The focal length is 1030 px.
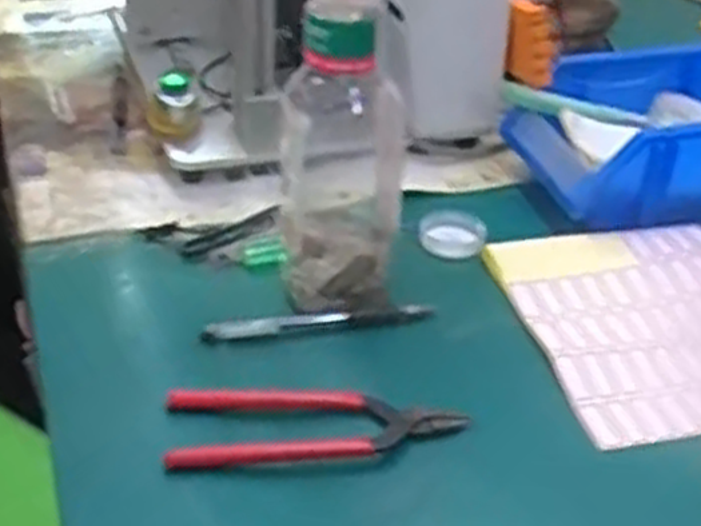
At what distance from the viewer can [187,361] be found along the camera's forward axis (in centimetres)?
54.4

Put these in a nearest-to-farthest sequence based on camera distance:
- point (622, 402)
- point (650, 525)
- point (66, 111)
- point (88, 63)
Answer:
point (650, 525)
point (622, 402)
point (66, 111)
point (88, 63)

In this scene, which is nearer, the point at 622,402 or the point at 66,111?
the point at 622,402

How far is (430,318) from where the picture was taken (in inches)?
22.99

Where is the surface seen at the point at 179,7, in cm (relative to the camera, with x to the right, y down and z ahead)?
(-14.0, -21.0, 84.8)

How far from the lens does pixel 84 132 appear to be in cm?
76.9

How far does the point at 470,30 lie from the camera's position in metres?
0.720

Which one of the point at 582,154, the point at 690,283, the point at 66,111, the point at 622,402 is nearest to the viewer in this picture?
the point at 622,402

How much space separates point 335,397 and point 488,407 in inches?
3.07

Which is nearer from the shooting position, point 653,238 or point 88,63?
point 653,238

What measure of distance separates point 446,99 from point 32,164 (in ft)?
0.967

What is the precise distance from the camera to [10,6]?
0.997 m

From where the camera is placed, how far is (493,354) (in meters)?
0.559

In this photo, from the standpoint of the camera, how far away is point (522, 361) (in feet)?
1.823

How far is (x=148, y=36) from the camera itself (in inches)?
33.89

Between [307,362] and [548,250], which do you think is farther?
[548,250]

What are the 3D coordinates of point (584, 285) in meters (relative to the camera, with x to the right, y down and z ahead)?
(0.140, 0.013, 0.618)

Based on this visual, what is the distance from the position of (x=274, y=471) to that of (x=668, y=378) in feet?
0.737

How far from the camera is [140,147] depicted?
753mm

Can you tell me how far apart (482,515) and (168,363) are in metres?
0.179

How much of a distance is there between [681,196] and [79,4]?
2.057ft

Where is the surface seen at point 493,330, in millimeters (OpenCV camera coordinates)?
(80, 38, 578)

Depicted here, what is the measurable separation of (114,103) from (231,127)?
0.363 feet
